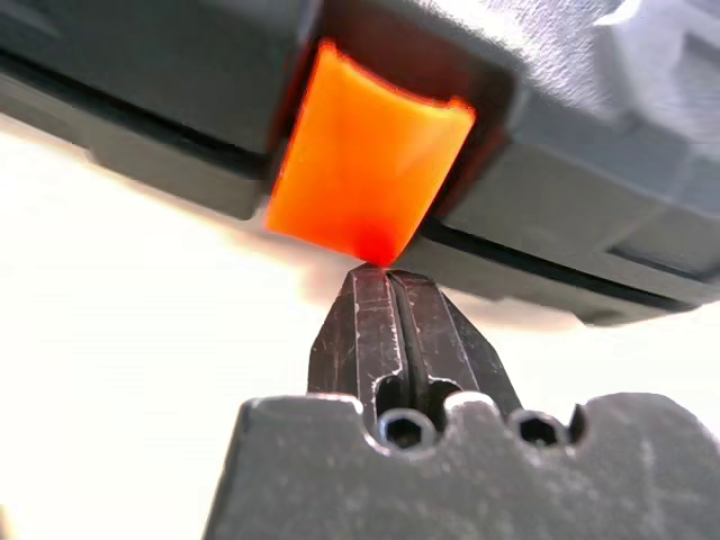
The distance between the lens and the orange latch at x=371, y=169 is 73 millimeters.
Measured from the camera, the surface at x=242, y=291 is 106 millimeters away.
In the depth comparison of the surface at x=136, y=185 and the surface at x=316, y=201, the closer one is the surface at x=316, y=201.
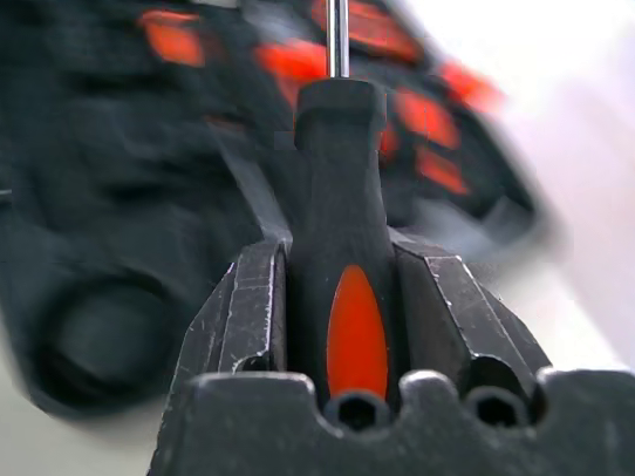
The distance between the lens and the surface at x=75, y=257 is 178 millimeters.
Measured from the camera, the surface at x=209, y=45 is 270 millimeters away.
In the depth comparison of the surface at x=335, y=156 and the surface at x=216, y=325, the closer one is the surface at x=216, y=325.
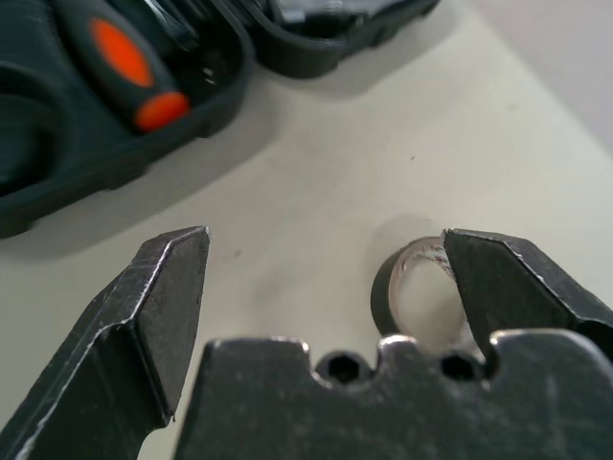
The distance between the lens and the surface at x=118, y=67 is 156 millimeters.
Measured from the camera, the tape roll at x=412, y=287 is 181 millimeters away.
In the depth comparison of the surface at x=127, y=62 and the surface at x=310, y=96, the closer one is the surface at x=127, y=62.
